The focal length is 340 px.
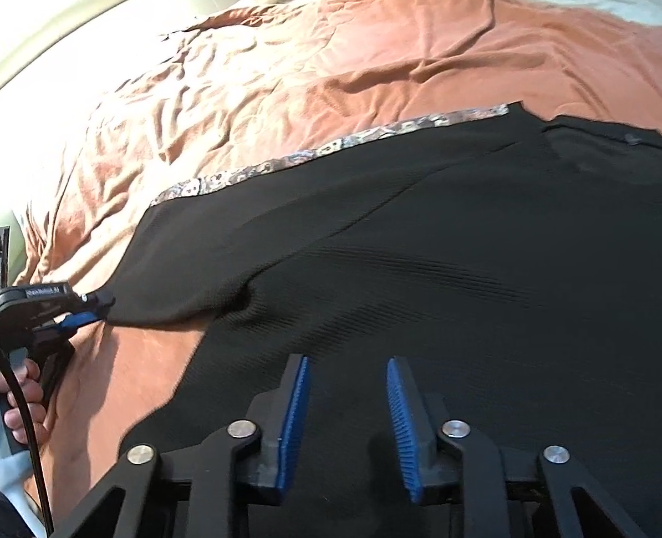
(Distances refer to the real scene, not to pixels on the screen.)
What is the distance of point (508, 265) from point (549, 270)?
32mm

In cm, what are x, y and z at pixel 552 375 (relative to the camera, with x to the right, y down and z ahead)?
(13.1, 6.3, 17.2)

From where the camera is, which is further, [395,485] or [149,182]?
[149,182]

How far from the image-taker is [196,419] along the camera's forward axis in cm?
21.6

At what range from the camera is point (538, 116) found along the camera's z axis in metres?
0.31

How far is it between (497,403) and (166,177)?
0.50 meters

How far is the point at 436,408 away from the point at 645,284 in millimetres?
220

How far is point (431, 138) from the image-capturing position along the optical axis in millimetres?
335

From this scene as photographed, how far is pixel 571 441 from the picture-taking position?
0.471 feet

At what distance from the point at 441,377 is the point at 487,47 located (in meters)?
0.52

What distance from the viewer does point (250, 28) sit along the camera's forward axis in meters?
0.70

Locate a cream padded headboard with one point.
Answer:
(74, 15)

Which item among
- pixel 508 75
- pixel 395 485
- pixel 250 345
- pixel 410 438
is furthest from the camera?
pixel 508 75

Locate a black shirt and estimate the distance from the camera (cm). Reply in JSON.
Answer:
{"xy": [490, 258], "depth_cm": 23.6}

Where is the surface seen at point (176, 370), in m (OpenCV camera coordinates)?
(-0.127, 0.082, 0.259)

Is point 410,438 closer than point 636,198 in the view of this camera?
Yes

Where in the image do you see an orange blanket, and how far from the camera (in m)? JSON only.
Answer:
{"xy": [351, 52], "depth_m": 0.538}

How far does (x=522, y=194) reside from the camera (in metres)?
0.26

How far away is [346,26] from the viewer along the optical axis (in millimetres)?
601

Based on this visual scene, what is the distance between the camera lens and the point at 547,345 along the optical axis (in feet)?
0.61
